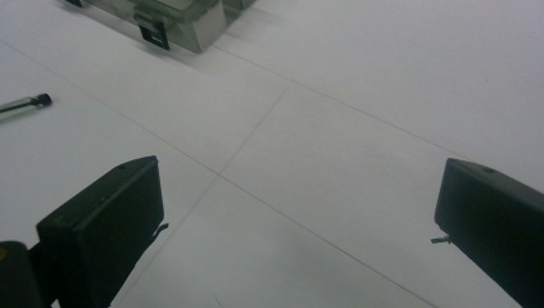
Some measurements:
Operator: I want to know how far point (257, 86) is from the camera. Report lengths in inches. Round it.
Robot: 8 inches
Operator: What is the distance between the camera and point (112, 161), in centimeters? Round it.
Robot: 19 centimeters
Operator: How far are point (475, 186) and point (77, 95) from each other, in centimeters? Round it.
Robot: 26 centimeters
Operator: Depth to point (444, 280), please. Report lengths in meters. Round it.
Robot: 0.15 meters
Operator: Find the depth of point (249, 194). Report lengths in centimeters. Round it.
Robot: 17 centimeters
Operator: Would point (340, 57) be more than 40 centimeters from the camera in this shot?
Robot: no
